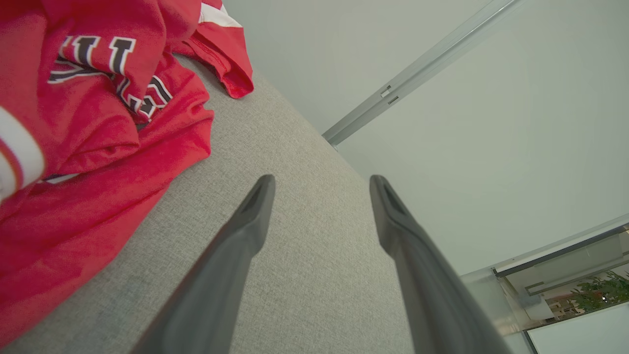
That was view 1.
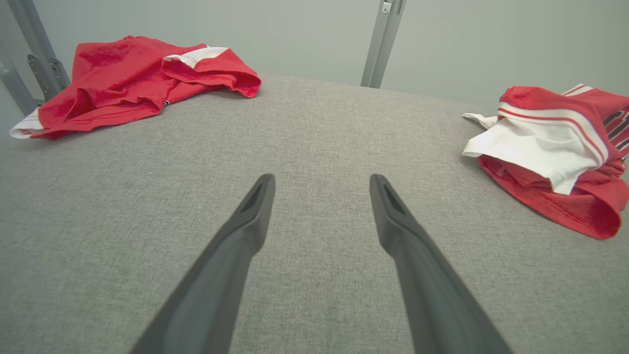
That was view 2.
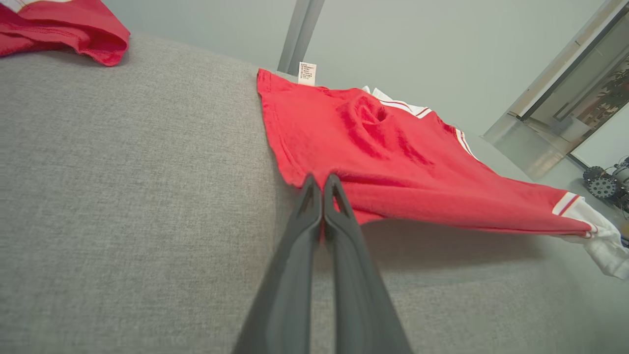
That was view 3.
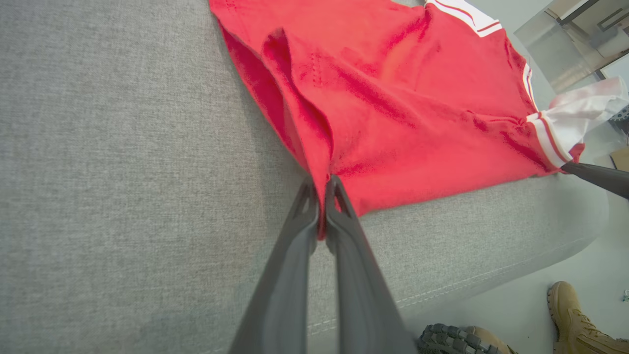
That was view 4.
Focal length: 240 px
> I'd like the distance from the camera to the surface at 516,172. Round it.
26 centimeters.
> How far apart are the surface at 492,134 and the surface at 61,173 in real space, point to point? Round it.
34 centimeters.
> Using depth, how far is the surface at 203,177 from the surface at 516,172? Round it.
31 centimeters.
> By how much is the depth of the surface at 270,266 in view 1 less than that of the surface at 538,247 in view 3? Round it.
10 centimeters.
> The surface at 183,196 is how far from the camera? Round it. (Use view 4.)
13 centimeters.
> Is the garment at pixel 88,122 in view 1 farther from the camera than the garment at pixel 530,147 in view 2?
Nope.
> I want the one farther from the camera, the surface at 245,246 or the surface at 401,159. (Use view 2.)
The surface at 401,159.
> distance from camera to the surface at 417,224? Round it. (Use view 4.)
19 centimeters.
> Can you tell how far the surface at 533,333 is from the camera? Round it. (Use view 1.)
327 centimeters.
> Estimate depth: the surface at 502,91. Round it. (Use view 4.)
31 centimeters.
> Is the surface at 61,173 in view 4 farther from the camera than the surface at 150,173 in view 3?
Nope.
